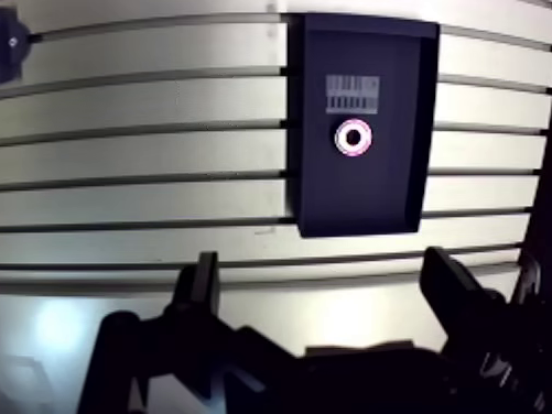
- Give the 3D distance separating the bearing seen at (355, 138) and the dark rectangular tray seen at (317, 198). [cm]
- roughly 7.1 cm
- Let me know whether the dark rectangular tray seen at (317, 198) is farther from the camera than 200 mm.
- yes
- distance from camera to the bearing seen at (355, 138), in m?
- roughly 0.394 m
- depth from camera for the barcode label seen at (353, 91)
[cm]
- roughly 37.8 cm
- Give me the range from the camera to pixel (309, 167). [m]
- roughly 0.404 m
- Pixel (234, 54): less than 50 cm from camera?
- yes
